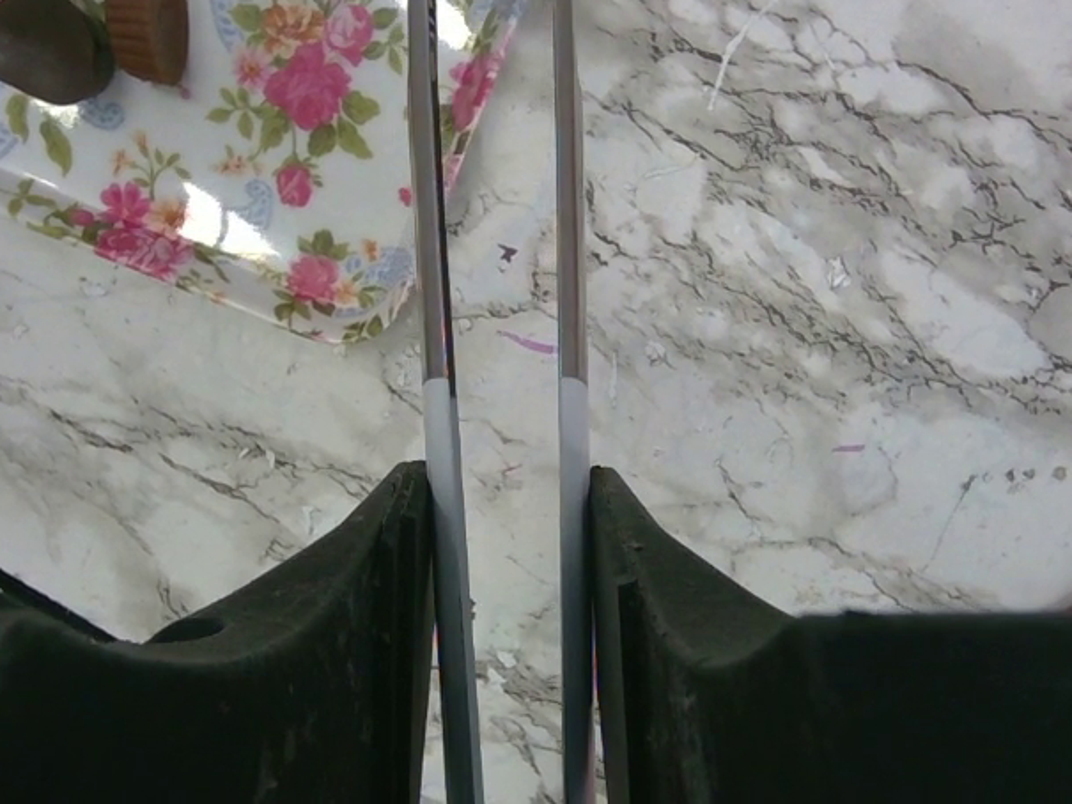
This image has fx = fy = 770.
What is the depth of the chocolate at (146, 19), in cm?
21.4
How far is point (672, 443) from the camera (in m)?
0.282
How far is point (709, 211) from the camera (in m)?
0.261
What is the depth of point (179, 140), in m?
0.245
